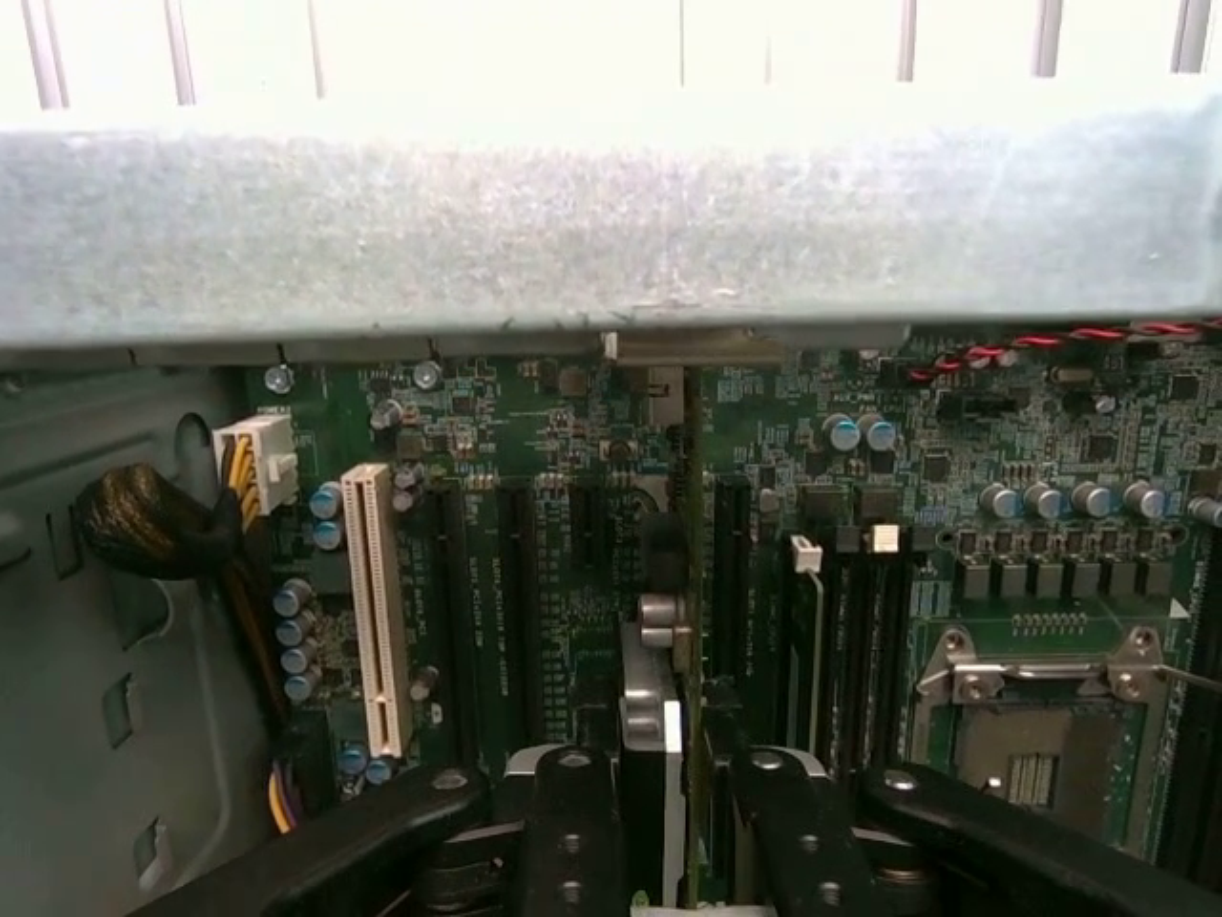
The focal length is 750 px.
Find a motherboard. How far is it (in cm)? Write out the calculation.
Pixel: (927, 554)
Edge pixels: (275, 577), (1201, 596)
Size in the image = √((1201 − 275)² + (596 − 577)²) = 926 px
Physical size ≈ 27.4 cm
Depth = focal length × physical size / size in the image = 750 × 27.4 / 926 = 22.2 cm
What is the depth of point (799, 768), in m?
0.10
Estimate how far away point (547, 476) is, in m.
0.21
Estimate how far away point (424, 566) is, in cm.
22.1
